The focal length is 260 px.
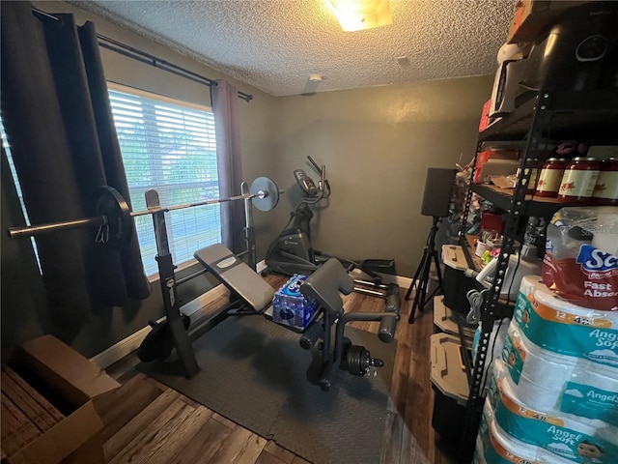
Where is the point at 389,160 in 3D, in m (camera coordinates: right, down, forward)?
(0.88, -0.78, 2.83)

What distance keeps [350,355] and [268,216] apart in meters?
2.22

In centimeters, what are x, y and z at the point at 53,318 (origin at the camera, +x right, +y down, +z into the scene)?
(-145, 49, 147)

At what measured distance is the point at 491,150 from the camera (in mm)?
1593

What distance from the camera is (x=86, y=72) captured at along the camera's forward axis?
4.75 feet

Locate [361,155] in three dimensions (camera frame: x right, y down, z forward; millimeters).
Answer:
(599, -874, 2939)

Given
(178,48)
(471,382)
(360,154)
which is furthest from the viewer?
(360,154)

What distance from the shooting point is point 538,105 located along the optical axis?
2.50ft

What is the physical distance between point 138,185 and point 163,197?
0.74 feet

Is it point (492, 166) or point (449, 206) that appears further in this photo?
point (449, 206)

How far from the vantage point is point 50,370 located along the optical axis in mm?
1191

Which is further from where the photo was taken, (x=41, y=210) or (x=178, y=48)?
(x=178, y=48)

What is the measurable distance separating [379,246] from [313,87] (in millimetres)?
1936

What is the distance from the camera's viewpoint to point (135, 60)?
5.86 ft

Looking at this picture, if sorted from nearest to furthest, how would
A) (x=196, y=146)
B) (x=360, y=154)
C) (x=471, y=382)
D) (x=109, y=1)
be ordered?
(x=471, y=382), (x=109, y=1), (x=196, y=146), (x=360, y=154)

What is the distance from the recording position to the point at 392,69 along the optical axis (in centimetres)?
223

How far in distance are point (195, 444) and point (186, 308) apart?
1.26 meters

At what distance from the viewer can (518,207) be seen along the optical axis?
0.86 meters

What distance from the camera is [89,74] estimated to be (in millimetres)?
1459

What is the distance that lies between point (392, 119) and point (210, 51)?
1803 mm

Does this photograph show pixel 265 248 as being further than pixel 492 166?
Yes

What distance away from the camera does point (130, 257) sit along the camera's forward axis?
5.55 ft

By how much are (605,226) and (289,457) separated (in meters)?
1.54
